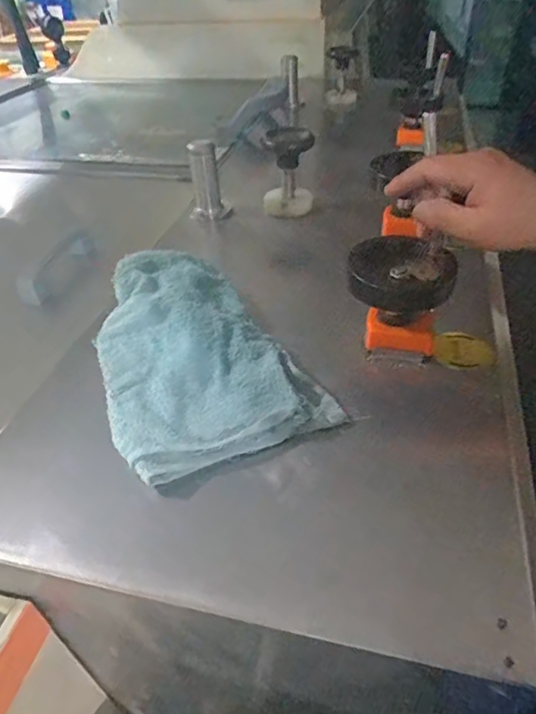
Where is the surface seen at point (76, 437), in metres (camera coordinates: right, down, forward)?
(-0.187, 0.078, 0.489)

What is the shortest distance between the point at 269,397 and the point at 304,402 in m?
0.03

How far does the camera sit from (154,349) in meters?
0.50

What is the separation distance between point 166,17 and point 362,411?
1.40 m

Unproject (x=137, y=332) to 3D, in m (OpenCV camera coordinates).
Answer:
(-0.133, -0.025, 0.512)

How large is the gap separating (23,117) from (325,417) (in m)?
1.51

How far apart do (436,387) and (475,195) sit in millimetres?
176

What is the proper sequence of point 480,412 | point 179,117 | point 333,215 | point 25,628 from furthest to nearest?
point 179,117 > point 333,215 > point 480,412 > point 25,628

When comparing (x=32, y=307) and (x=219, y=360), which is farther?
(x=32, y=307)

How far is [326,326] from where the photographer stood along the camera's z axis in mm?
777

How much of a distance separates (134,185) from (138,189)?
0.01 m

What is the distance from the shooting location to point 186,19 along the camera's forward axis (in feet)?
4.49

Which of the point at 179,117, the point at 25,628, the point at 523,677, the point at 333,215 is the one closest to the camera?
the point at 523,677

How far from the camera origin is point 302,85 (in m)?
1.15

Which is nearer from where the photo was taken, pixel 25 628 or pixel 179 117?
pixel 25 628

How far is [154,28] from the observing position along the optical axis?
4.666 feet

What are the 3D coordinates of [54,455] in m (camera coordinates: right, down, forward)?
(-0.204, 0.094, 0.480)

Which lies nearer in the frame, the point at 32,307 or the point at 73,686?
the point at 73,686

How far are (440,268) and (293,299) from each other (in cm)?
35.4

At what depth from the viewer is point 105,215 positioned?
0.98 meters

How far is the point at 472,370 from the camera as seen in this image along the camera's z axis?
1.566ft

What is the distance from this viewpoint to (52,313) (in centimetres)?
63.8

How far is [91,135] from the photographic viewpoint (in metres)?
1.06
